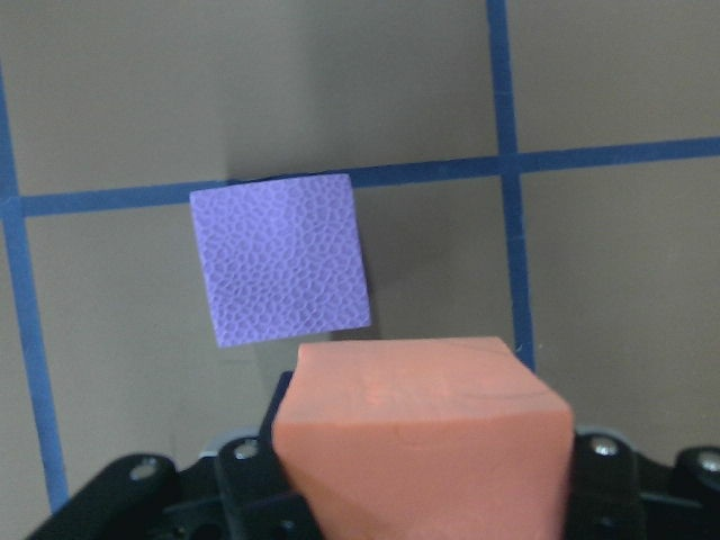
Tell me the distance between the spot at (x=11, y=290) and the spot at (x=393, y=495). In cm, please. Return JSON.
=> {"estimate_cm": 20.6}
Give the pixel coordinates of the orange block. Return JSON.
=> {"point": [421, 433]}
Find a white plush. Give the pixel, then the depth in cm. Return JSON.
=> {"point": null, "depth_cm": null}
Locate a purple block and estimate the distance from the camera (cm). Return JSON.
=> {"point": [281, 260], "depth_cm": 20.4}
